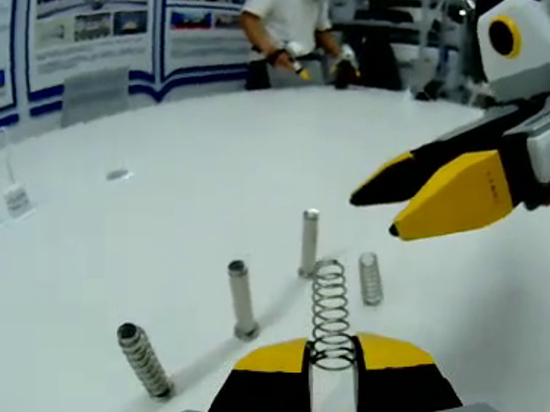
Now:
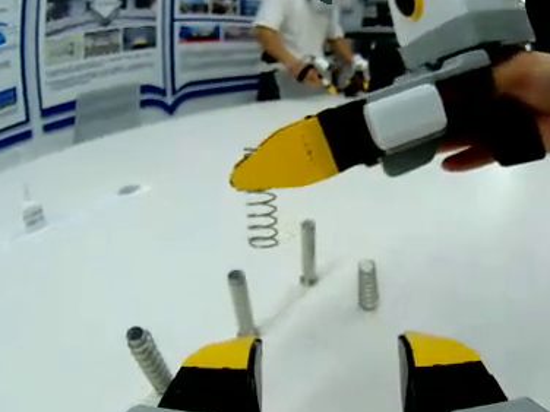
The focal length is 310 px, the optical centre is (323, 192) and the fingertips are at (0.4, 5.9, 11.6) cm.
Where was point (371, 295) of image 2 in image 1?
[374, 289]
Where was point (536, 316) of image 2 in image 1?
[537, 313]
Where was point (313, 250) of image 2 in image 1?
[315, 242]
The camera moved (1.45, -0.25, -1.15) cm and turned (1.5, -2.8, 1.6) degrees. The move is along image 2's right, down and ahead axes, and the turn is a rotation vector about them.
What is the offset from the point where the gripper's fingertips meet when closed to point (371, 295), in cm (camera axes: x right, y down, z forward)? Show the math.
Match in image 1: (374, 289)
Lens distortion: small
Corrected for the turn = (374, 289) rotated by (-1.5, 2.8, -1.6) degrees = (393, 297)
Parallax in x = 393 - 371 = 22 px
Pixels from centre = 393 - 323 = 70 px
Depth = (focal length * move right - pixels from centre * move ahead) / parallax = (310 * 1.45 - 70 * (-1.15)) / 22 = (449.5 - (-80.5)) / 22 = 530 / 22 = 24.1 cm
Right of the camera ~ 3.9 cm
Down from the camera ~ 8.4 cm
From the fingertips = (right, down, depth) - fingertips = (3.9, 8.4, 24.1) - (0.4, 5.9, 11.6) = (3.5, 2.5, 12.5) cm
Would the fingertips close on that exact spot? no
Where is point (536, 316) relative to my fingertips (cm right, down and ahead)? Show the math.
Match in image 1: (537, 313)
Lens distortion: too large to triangulate
Estimated depth ~ 20.8 cm
Right of the camera ~ 18.5 cm
Down from the camera ~ 10.8 cm
From the fingertips = (right, down, depth) - fingertips = (18.5, 10.8, 20.8) - (0.4, 5.9, 11.6) = (18.1, 4.9, 9.2) cm
Would the fingertips close on that exact spot? no
